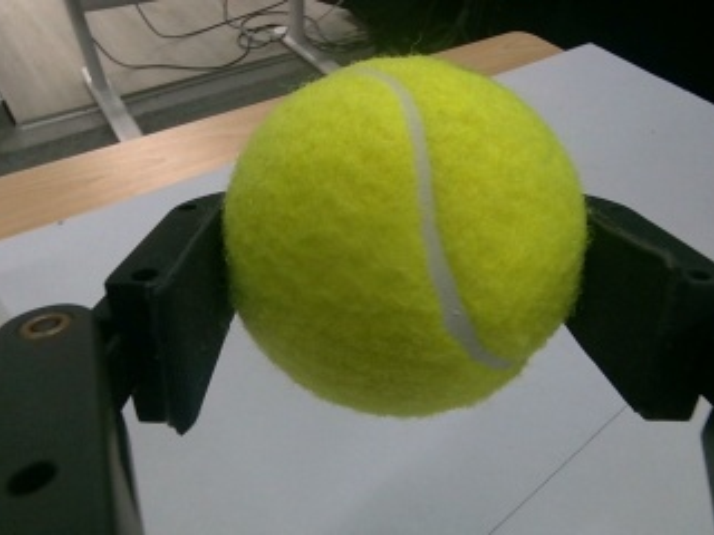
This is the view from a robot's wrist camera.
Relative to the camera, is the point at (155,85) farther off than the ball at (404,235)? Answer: yes
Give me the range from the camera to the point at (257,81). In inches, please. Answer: 72.1 inches
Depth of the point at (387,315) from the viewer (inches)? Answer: 2.4 inches
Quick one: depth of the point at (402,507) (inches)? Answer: 8.5 inches
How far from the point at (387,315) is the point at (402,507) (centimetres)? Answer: 18.6 centimetres
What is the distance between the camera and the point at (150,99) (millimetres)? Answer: 1685 millimetres
